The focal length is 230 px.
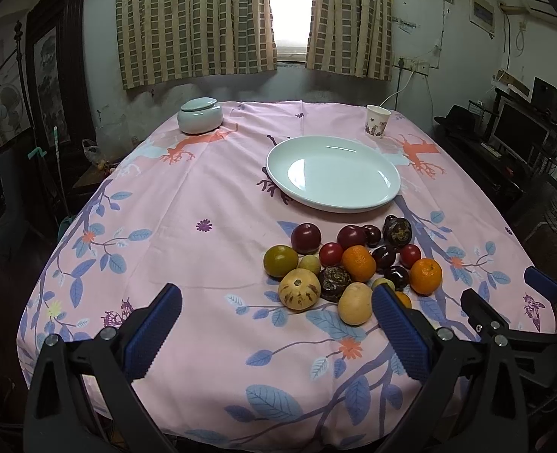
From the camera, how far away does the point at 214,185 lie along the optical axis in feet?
1.369

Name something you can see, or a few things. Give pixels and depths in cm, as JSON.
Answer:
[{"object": "lidded pale ceramic jar", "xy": [200, 116], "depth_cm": 56.5}]

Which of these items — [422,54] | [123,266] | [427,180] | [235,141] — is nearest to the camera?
[123,266]

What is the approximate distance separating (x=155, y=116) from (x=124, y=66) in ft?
1.328

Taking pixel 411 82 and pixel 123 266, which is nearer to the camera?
pixel 123 266

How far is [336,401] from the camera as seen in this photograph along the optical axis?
16.1 centimetres

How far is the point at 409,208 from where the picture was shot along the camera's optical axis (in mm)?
375

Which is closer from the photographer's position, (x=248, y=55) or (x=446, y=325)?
(x=446, y=325)

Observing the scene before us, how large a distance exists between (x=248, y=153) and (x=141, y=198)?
248 mm

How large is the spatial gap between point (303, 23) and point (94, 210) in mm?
1277

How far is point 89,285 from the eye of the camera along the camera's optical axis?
24.4cm

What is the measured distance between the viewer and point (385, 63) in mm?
887

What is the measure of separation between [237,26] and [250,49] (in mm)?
152

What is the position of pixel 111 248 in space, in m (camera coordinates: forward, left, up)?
(0.295, 0.262, -0.037)

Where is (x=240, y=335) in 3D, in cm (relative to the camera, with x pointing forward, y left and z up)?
(21.9, 3.9, -11.2)

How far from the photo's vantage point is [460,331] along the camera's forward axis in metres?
0.190

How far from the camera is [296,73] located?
1.075 meters

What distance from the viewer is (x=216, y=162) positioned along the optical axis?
1.563ft
